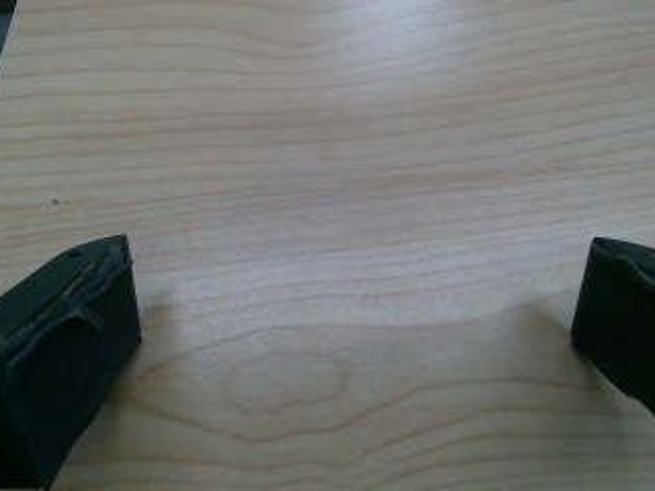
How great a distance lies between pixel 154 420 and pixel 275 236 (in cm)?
6.0

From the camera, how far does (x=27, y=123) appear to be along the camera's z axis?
15.0 centimetres

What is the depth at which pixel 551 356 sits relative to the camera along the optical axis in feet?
0.395

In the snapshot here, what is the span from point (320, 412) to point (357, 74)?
11.6 cm

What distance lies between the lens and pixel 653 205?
0.460 ft

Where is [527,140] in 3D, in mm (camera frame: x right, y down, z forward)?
(66, -35, 150)

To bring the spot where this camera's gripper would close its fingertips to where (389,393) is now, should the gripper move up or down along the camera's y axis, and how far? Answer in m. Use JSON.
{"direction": "down", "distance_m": 0.036}

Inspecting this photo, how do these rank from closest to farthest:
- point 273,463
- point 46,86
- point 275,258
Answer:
point 273,463 → point 275,258 → point 46,86

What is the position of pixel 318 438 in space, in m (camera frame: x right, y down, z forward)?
(-0.002, 0.048, 0.111)

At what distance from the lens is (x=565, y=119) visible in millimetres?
154

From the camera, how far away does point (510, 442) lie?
0.112 m

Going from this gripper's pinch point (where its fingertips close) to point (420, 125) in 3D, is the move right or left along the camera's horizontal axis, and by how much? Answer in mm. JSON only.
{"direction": "right", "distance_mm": 26}

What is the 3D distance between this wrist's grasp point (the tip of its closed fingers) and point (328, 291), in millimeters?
19

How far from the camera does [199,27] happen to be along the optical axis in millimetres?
172

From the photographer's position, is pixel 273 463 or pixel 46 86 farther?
pixel 46 86

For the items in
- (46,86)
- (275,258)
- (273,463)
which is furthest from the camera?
(46,86)

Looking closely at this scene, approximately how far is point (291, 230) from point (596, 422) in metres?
0.095

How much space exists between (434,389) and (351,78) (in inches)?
4.31

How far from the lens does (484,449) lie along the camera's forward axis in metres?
0.111

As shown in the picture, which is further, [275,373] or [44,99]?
[44,99]

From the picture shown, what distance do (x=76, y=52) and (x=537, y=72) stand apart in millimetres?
173

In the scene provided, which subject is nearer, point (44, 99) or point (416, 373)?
point (416, 373)

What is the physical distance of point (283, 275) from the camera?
12.8 centimetres

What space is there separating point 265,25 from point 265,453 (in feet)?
0.499

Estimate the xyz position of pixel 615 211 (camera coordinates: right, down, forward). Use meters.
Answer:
(0.088, -0.010, 0.139)

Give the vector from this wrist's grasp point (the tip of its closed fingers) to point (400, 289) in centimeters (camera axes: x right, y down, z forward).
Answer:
(1.5, 1.0, 1.5)

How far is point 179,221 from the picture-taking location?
13.5cm
